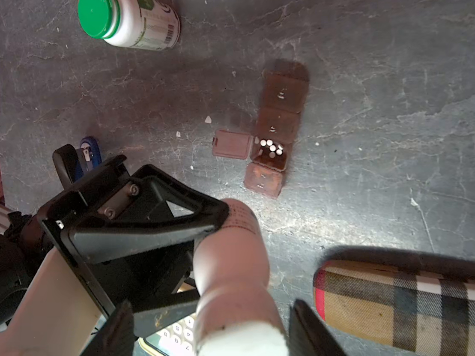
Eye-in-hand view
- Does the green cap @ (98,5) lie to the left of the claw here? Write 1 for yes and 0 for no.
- 1
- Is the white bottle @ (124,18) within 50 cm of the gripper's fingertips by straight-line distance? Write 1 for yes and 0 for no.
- 1
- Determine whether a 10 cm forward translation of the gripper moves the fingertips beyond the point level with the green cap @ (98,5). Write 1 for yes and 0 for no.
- 0
